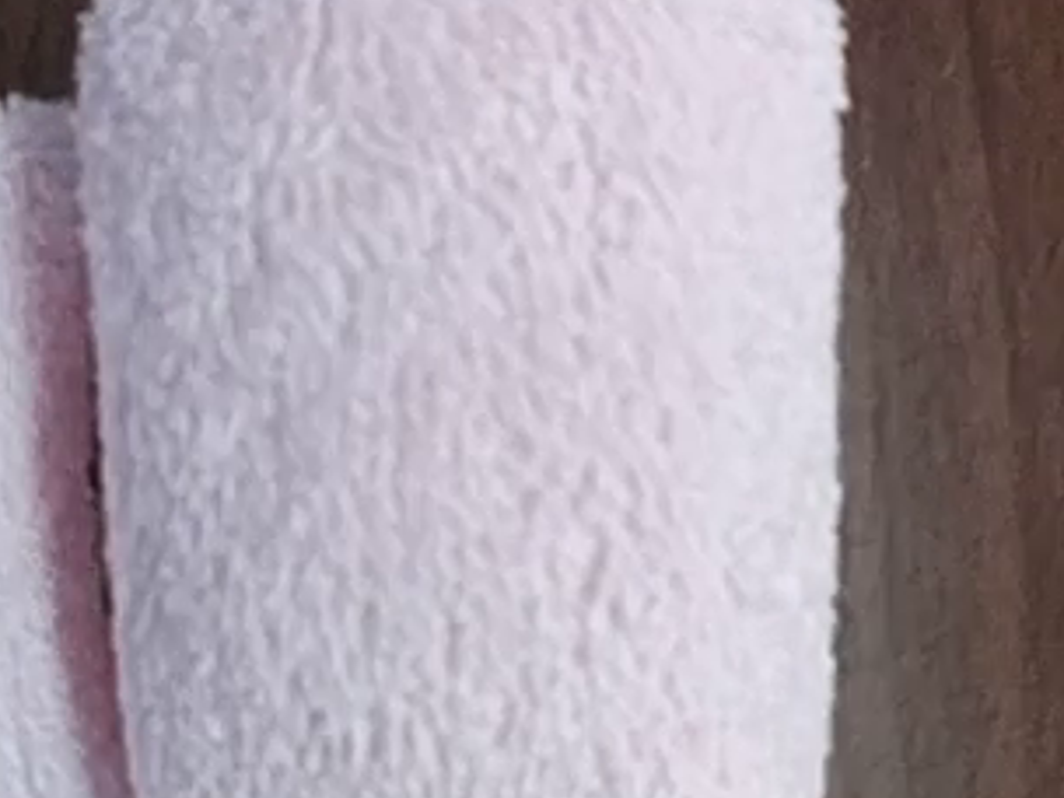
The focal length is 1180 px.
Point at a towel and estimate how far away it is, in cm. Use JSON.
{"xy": [463, 131], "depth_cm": 7.3}
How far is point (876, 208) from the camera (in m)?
0.138
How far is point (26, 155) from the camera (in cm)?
9.6
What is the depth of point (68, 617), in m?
0.096
